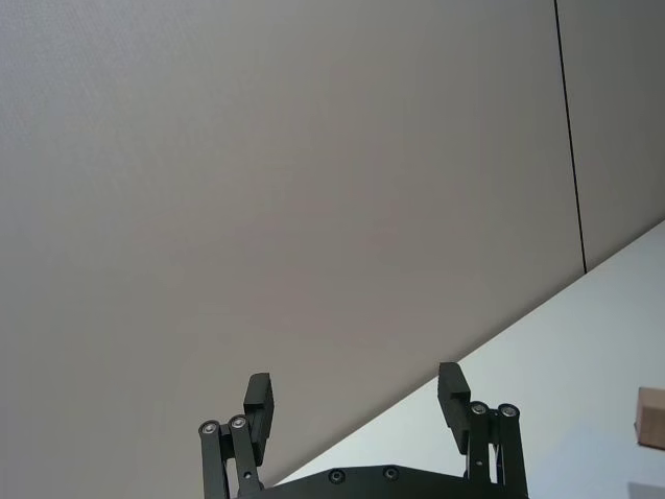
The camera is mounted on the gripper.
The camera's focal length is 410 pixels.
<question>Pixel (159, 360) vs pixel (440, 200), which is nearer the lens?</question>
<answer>pixel (159, 360)</answer>
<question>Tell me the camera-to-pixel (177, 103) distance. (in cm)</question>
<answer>28.1 cm</answer>
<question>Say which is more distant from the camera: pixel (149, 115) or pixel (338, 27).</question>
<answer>pixel (338, 27)</answer>
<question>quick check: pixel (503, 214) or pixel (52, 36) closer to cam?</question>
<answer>pixel (52, 36)</answer>
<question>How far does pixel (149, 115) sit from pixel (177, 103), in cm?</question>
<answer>2.1 cm</answer>
